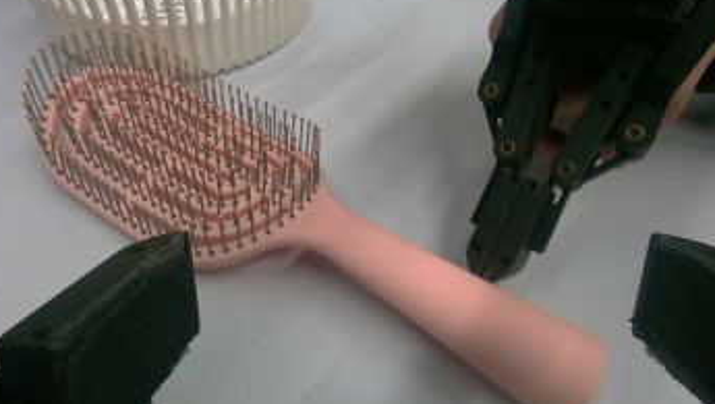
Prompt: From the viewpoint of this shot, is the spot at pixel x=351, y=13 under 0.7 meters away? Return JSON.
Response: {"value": true}

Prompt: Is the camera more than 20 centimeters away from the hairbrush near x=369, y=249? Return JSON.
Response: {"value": false}

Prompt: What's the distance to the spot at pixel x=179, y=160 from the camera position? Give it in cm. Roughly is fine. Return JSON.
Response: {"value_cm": 18}

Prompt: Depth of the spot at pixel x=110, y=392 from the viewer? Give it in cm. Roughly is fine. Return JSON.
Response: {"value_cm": 6}

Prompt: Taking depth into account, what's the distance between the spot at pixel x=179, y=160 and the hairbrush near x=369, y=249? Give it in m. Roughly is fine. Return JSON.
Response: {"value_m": 0.09}

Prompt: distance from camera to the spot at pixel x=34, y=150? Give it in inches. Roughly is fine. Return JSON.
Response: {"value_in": 8}

